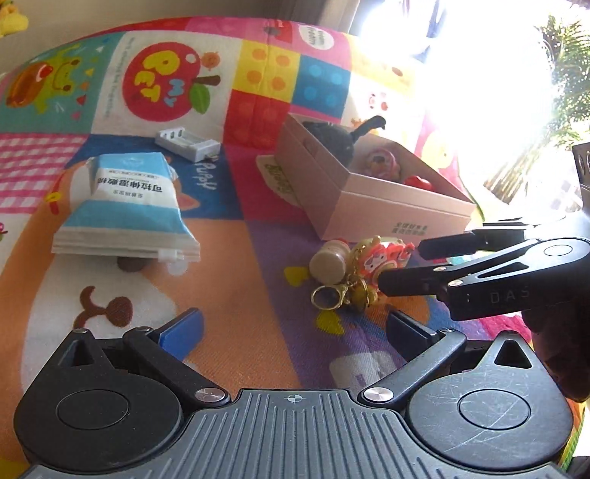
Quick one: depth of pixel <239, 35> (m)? 0.370 meters
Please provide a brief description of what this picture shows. Black gripper parts are visible in front of a brightly patterned surface holding a blue and white packet, a keychain with charms, a small white item and a pink open box with objects inside.
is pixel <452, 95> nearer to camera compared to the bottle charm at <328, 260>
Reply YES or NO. NO
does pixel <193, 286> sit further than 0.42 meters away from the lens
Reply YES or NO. NO
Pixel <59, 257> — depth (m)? 0.149 meters
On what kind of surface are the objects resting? A colourful, cartoon-patterned covering
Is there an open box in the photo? Yes, there is an open box in the photo.
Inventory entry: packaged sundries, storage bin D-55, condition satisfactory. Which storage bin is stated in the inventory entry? The stated storage bin is D-55.
